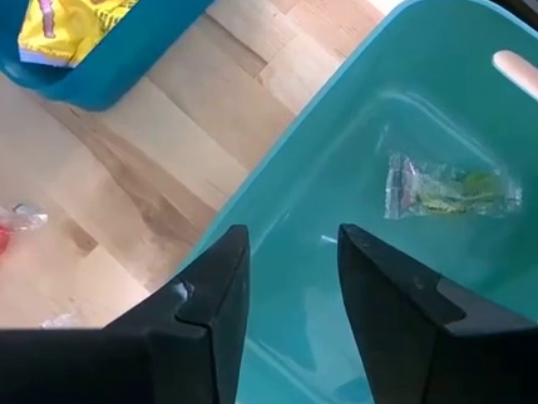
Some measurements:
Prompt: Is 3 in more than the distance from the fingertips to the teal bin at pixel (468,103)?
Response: Nope

